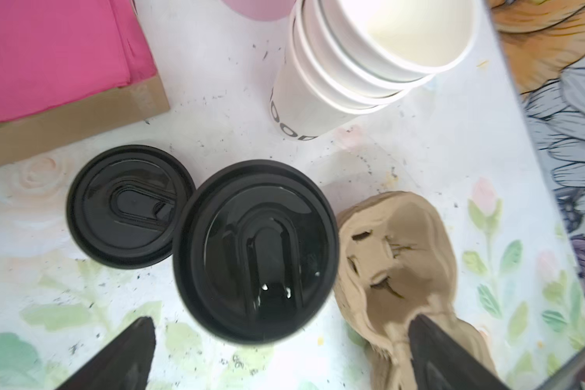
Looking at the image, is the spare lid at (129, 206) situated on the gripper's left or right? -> left
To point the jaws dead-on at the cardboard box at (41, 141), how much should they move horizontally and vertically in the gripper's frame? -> 18.1 centimeters to the left, then 2.7 centimeters up
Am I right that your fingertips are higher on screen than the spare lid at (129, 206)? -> no
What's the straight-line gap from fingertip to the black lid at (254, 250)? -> 4.4 centimeters
